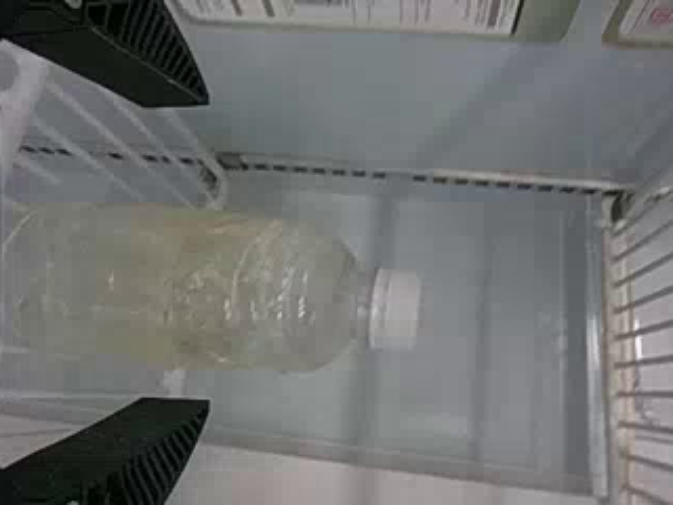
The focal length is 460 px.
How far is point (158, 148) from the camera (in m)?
0.264
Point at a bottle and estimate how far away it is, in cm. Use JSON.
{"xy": [165, 287], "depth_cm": 15.7}
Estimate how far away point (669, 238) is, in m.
0.236
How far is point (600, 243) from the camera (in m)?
0.308
